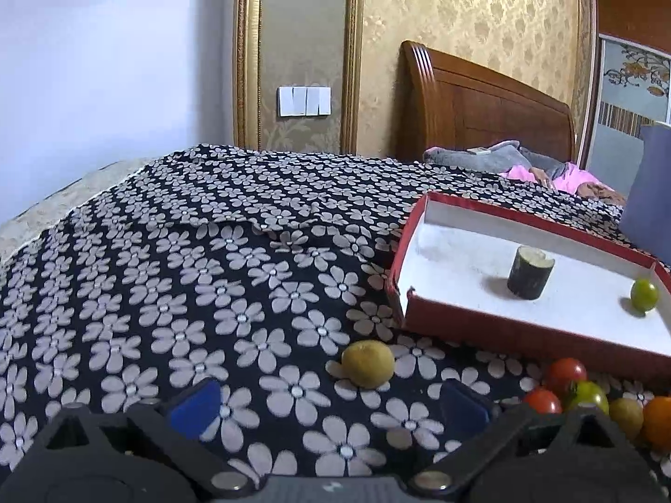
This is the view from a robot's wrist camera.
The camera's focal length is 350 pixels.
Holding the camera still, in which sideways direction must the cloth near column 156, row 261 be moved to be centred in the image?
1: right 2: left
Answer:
1: right
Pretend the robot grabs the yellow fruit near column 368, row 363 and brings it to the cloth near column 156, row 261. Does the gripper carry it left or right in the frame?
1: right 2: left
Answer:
2: left
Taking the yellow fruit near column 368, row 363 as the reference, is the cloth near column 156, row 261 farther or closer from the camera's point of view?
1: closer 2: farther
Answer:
2: farther
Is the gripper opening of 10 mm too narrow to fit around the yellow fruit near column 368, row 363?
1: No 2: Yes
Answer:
2: Yes
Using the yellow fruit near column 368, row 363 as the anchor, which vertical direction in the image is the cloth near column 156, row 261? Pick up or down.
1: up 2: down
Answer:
1: up
